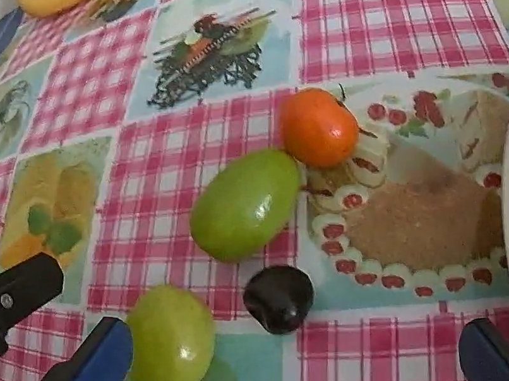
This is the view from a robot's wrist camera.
I'm curious, is the dark plum wider than 1.1 cm?
1. No
2. Yes
Answer: 2.
Judging by the image, which way, down or up, should the dark plum go to reach the larger green fruit located at <246, 203>?
1. down
2. up
Answer: 2.
